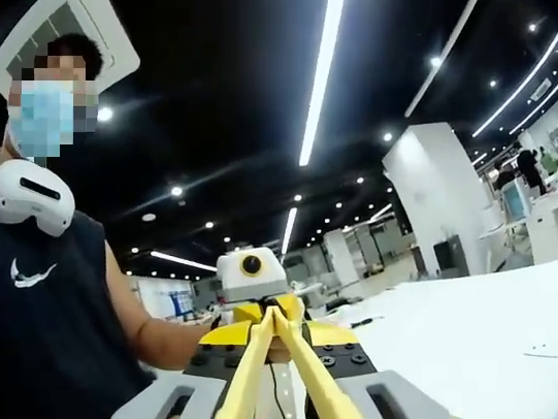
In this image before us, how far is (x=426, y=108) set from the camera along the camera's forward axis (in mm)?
2496

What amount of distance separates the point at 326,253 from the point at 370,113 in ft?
11.92

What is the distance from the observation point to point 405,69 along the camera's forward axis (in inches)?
73.55

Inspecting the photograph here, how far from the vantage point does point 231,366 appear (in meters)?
0.06

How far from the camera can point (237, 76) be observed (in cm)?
173.4

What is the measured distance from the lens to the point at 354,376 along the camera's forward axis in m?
0.06

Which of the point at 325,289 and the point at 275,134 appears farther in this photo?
the point at 325,289

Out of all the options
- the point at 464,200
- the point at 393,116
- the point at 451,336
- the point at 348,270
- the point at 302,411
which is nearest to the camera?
the point at 302,411

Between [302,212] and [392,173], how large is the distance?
212.0 centimetres

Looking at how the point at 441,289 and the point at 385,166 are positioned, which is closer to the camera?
the point at 441,289

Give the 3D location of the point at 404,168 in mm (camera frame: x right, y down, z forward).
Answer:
(1986, -684, 3018)

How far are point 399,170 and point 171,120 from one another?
3.33 metres

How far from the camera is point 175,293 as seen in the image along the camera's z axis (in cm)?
531.3

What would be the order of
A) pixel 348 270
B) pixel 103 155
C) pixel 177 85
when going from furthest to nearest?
pixel 348 270 → pixel 103 155 → pixel 177 85

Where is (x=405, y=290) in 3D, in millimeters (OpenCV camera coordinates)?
(1016, 626, 1440)

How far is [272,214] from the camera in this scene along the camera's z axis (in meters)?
4.46

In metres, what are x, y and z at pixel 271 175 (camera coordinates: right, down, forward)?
(-0.112, -0.521, 3.362)

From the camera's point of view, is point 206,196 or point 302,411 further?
point 206,196

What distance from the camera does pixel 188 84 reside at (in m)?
1.62

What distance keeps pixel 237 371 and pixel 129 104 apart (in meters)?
2.29

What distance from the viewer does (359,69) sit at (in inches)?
73.94

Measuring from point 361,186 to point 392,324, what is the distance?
3.84 metres

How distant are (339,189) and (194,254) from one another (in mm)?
3621
